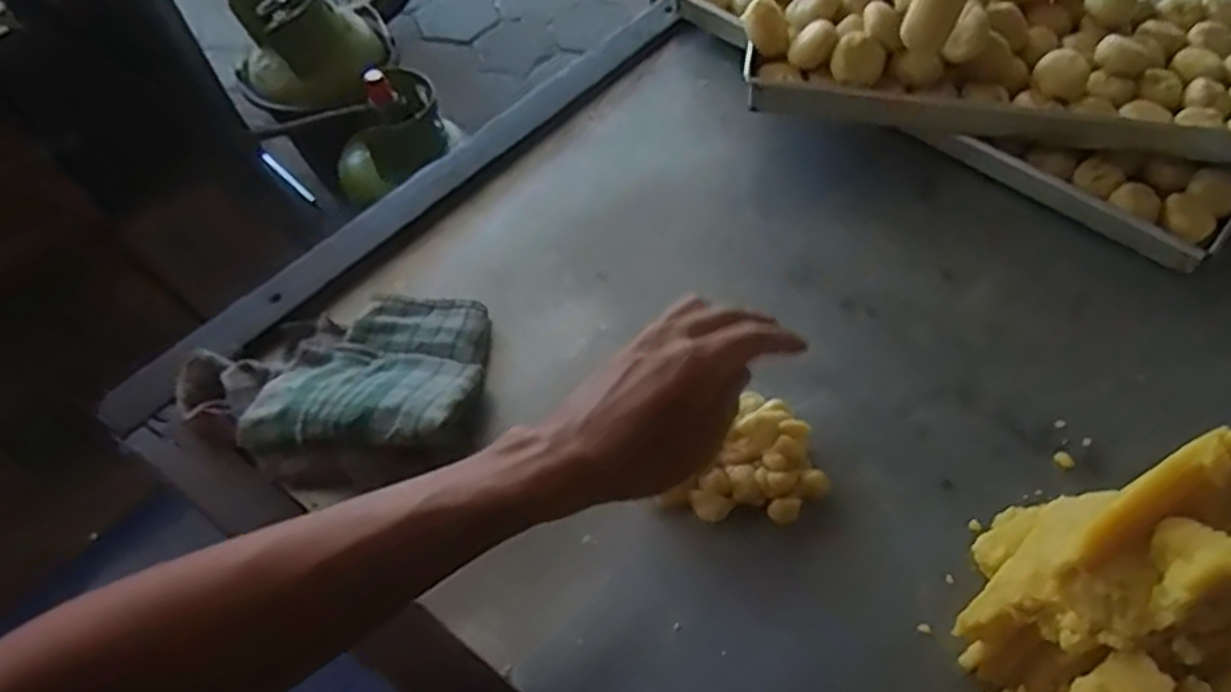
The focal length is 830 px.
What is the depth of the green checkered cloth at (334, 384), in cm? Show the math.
Edge pixels: (180, 374), (488, 370)
Physical size ~ 20.1 cm
Size in the image = sqrt((488 - 180)**2 + (374 - 370)**2) = 308 px
Depth = focal length * physical size / size in the image = 830 * 20.1 / 308 = 54.2 cm
